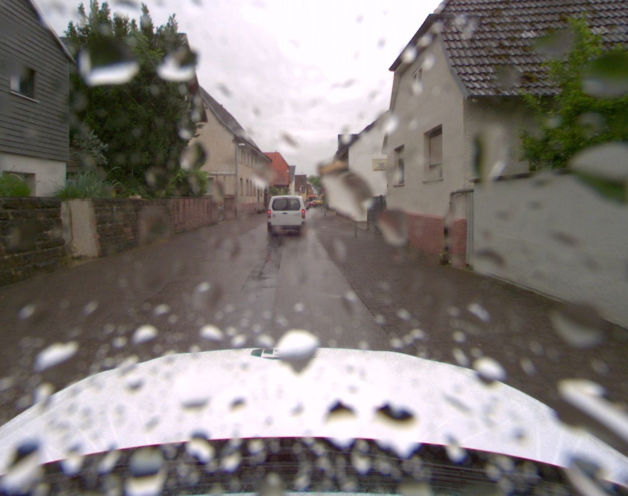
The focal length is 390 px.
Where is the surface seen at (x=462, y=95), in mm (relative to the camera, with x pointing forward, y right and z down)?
(8302, 3108, -3214)

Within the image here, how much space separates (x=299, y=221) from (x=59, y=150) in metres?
9.97

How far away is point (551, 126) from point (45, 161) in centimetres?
1088

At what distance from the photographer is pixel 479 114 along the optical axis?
27.3 ft

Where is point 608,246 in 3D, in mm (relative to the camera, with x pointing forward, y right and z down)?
(4897, 3360, -50)

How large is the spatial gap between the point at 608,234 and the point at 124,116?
12.3 meters

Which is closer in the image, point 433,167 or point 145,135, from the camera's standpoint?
point 433,167

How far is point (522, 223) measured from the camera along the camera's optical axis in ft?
21.5

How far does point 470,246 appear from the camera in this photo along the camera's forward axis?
333 inches

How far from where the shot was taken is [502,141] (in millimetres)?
8387

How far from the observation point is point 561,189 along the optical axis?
5582 mm

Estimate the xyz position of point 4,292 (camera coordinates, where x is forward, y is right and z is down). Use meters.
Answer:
(5.61, -4.71, 0.67)

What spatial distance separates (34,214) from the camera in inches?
263

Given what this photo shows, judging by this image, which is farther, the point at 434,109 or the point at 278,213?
the point at 278,213

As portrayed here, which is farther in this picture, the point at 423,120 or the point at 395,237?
the point at 395,237

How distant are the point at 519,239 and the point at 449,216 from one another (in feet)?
8.79

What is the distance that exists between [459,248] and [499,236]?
1.45m

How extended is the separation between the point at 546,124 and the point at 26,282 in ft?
29.9

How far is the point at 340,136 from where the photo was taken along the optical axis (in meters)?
47.6

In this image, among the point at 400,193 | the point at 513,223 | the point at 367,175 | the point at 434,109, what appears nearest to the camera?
the point at 513,223

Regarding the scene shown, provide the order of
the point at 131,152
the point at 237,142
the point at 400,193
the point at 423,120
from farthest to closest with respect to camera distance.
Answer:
1. the point at 237,142
2. the point at 400,193
3. the point at 131,152
4. the point at 423,120

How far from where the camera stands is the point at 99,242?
906 centimetres

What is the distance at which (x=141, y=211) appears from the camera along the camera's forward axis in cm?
1167
